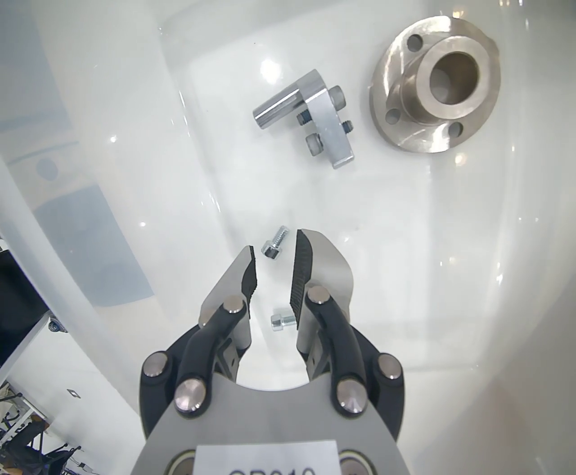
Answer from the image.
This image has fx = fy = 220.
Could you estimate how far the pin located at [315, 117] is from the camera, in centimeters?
9.4 centimeters

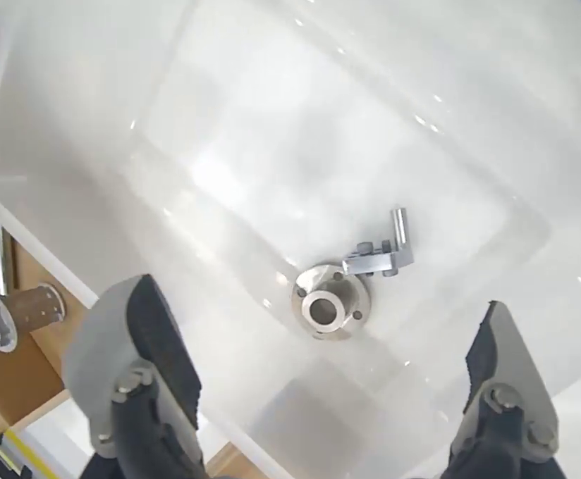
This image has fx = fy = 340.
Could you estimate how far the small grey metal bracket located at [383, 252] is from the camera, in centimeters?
20.7 centimeters

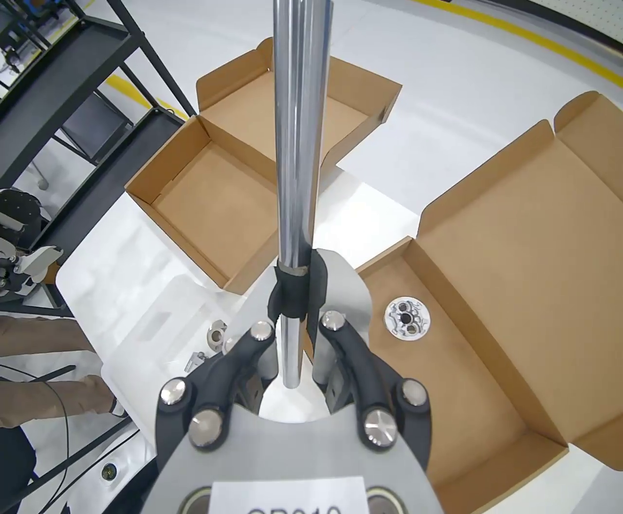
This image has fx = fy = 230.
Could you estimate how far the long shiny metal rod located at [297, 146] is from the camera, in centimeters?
8.2 centimeters

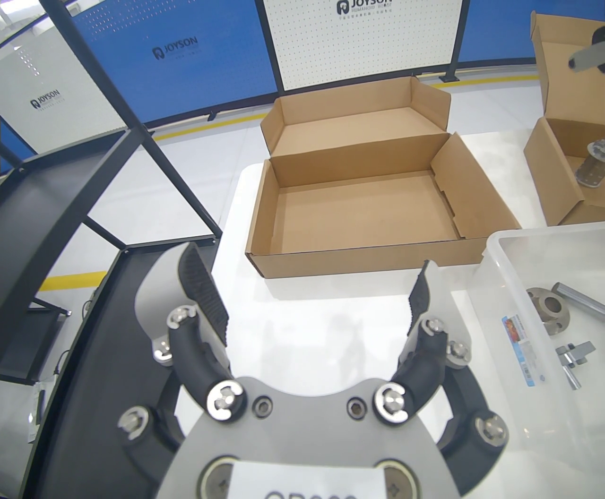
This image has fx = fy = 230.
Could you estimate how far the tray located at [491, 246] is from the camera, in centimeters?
21.0 centimeters

